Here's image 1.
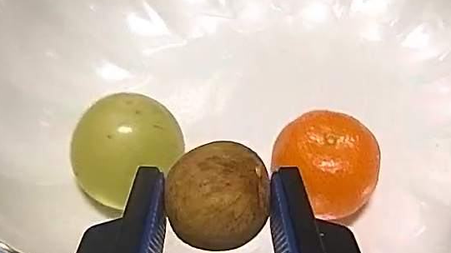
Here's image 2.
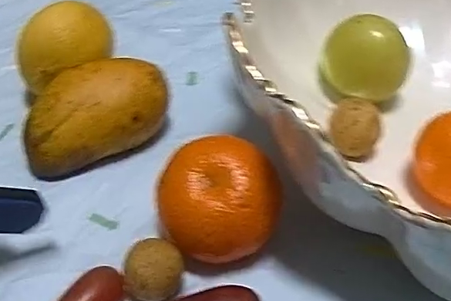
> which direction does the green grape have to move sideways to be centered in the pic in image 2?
left
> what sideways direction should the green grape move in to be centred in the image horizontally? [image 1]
right
